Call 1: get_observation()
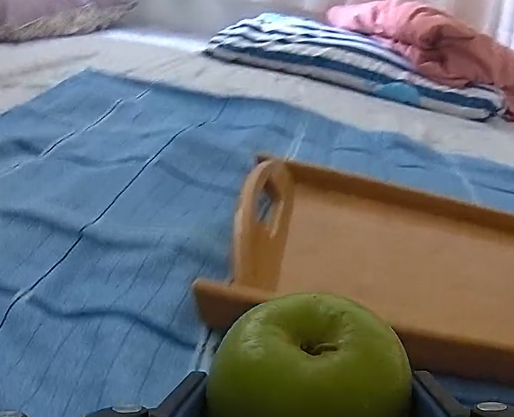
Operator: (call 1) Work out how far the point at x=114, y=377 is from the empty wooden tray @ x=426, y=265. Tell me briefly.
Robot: approx 25.2 centimeters
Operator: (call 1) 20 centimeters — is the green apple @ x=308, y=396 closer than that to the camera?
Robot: yes
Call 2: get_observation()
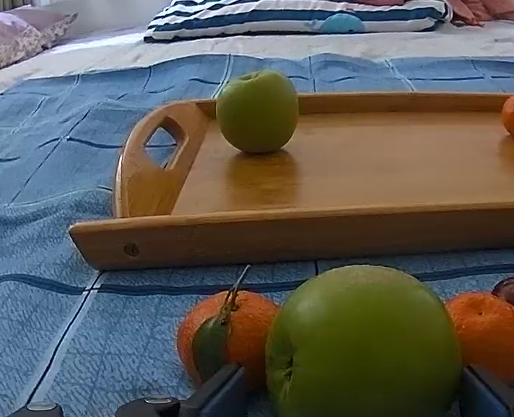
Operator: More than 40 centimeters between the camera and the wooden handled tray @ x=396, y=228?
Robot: no
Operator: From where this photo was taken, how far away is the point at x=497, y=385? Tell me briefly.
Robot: Roughly 10.8 centimeters.
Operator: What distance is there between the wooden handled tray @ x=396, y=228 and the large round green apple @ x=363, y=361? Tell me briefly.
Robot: Roughly 12.8 centimeters in a straight line.
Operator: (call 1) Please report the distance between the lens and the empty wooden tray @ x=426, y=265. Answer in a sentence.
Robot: That's 39.3 centimeters.
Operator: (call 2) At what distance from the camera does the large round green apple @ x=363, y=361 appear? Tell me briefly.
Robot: Somewhere near 12.9 centimeters.
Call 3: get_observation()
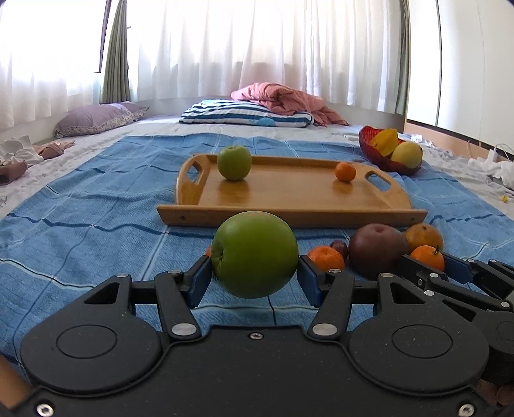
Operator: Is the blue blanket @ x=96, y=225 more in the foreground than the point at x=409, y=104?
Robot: yes
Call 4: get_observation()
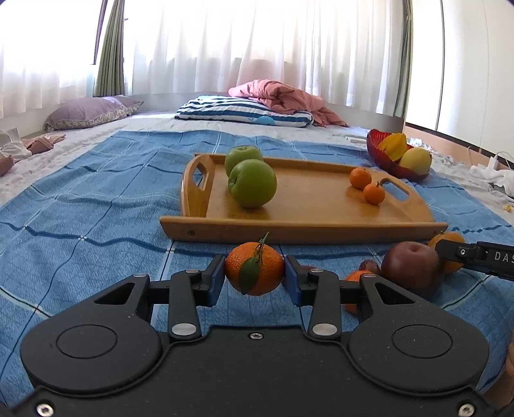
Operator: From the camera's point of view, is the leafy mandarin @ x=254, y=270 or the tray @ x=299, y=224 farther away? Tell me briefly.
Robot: The tray, I'd say.
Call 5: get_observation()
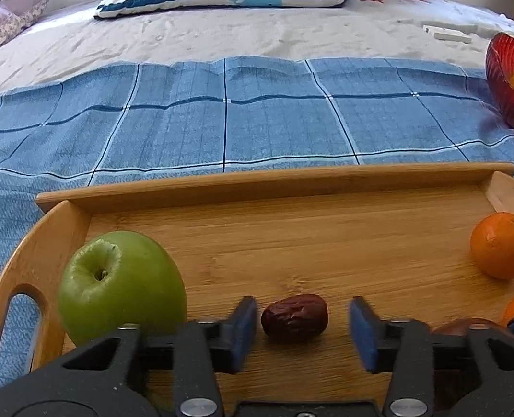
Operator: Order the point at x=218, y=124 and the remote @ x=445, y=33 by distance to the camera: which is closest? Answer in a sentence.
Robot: I'd say the point at x=218, y=124.
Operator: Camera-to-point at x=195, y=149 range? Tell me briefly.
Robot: Somewhere near 29.3 centimeters.
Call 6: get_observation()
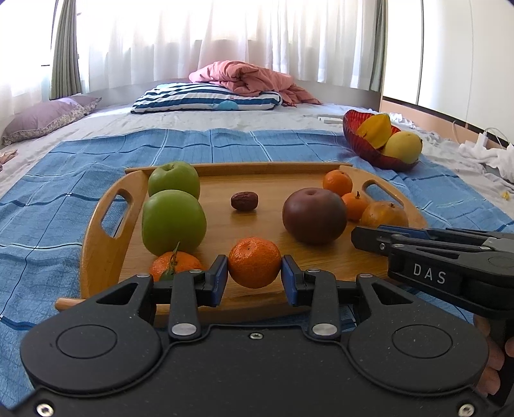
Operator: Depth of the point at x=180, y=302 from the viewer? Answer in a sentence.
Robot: It's 7.4 centimeters away.
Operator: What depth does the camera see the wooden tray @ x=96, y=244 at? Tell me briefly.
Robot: Depth: 17.2 centimeters.
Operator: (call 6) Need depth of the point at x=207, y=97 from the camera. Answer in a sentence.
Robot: The camera is 97.7 centimeters from the point at x=207, y=97.
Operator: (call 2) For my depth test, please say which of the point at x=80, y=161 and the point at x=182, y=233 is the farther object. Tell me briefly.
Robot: Farther: the point at x=80, y=161
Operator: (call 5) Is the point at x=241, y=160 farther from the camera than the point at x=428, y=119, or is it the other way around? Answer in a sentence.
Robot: That would be the point at x=428, y=119.
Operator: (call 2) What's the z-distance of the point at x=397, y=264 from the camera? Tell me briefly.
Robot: About 24.8 centimeters.
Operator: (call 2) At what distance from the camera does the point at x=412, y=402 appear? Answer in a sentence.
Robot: It's roughly 12.8 centimeters from the lens.
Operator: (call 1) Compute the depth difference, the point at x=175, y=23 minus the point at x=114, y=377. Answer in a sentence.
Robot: I'd say 151.4 centimeters.
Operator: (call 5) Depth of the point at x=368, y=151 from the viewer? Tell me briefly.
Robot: 29.4 centimeters or so.
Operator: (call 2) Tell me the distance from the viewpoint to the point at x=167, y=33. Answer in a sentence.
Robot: The point at x=167, y=33 sits about 120.5 centimeters away.
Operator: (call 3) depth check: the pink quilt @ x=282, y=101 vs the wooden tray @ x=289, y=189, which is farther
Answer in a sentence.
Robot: The farther one is the pink quilt.
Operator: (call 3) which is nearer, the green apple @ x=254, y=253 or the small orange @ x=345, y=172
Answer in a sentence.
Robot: The green apple is closer.
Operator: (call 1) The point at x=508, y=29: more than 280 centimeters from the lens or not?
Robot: no
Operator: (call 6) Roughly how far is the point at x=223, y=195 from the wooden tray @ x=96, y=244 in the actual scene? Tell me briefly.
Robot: Around 17.0 centimeters, point to point.
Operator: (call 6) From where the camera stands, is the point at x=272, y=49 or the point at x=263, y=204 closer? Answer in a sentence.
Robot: It's the point at x=263, y=204.
